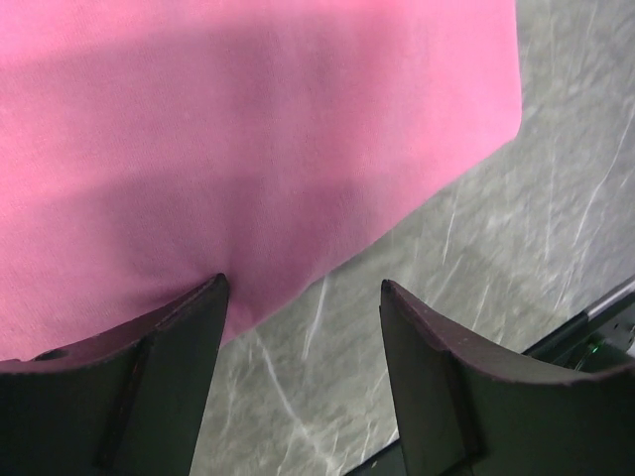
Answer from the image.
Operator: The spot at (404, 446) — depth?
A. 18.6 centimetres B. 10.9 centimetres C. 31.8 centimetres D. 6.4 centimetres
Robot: B.
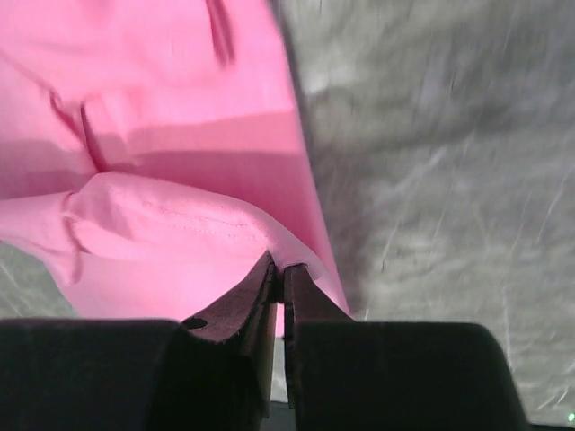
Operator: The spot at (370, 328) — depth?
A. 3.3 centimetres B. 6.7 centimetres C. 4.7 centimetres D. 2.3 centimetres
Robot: A.
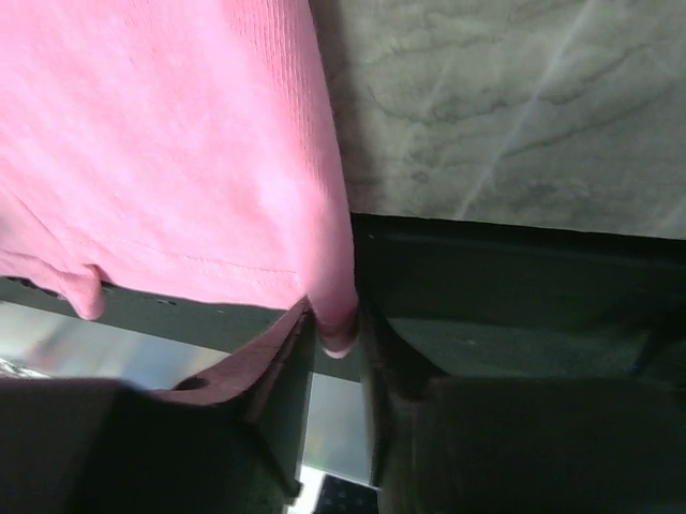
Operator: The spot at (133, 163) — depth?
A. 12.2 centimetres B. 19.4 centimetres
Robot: A.
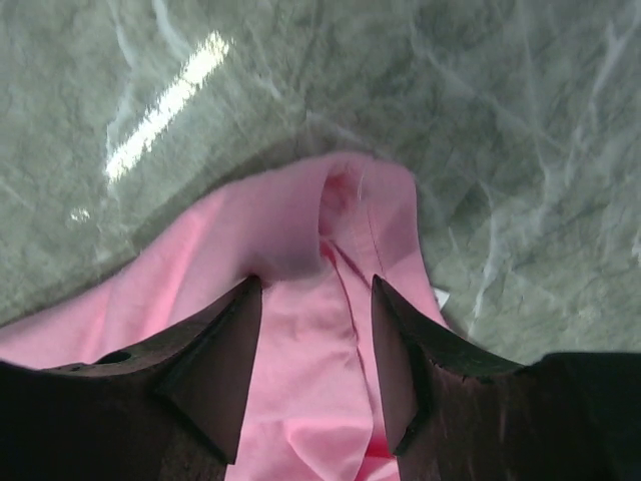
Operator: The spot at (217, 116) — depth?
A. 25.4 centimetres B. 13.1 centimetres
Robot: B.
